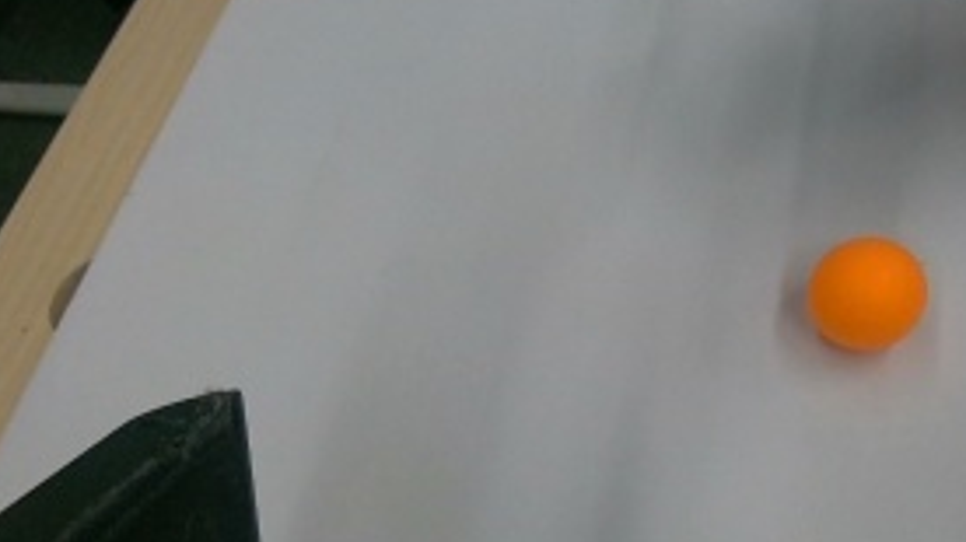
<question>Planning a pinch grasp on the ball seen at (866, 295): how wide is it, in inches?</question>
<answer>1.6 inches or so.</answer>
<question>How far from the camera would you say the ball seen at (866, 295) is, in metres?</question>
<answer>Approximately 0.258 metres.</answer>
